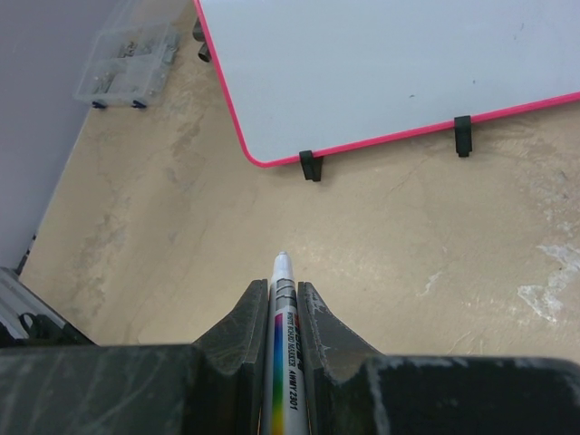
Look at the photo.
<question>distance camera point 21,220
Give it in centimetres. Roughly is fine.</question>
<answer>74</answer>
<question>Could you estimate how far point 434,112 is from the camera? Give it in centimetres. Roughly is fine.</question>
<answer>34</answer>
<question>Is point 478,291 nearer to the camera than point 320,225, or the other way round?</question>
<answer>point 478,291</answer>
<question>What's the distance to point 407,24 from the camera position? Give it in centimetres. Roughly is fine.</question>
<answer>33</answer>
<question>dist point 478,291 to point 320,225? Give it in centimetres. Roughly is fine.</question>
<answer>16</answer>
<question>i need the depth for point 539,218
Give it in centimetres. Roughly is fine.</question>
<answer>31</answer>
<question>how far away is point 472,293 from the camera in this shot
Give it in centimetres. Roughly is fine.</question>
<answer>32</answer>
